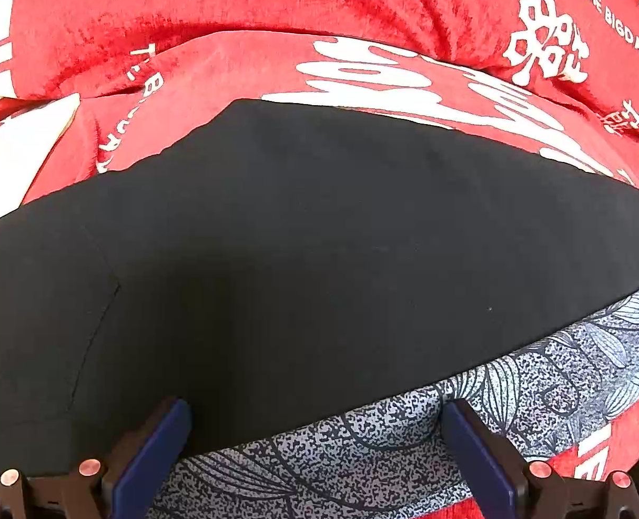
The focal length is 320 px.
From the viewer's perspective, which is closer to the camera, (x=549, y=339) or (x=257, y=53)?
(x=549, y=339)

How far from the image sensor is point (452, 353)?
113 millimetres

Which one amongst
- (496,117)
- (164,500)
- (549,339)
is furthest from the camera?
(496,117)

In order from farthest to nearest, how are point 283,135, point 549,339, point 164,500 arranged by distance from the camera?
point 283,135 > point 549,339 > point 164,500

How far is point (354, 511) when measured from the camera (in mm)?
88

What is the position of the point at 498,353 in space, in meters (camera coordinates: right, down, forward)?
(0.074, 0.036, 0.115)

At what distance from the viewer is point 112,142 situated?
262 mm

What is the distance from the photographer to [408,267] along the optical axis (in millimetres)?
131

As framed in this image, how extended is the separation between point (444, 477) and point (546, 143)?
330 millimetres

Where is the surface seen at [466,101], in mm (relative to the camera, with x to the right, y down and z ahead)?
(151, -171, 289)

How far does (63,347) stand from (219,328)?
2.95 inches

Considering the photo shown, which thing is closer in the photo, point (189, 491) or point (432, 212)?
point (189, 491)

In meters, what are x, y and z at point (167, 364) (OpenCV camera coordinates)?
(-0.057, 0.038, 0.107)

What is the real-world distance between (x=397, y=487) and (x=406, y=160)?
0.151 meters

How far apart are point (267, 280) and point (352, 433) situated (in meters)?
0.065

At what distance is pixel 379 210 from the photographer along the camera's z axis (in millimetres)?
145

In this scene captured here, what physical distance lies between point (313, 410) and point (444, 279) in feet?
0.245

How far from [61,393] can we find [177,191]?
10.7cm

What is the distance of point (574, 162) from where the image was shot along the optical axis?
0.841 ft

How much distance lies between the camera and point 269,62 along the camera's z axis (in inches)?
11.82

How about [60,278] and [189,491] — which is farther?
[60,278]

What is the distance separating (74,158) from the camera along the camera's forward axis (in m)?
0.225

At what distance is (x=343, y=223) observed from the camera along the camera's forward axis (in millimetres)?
139
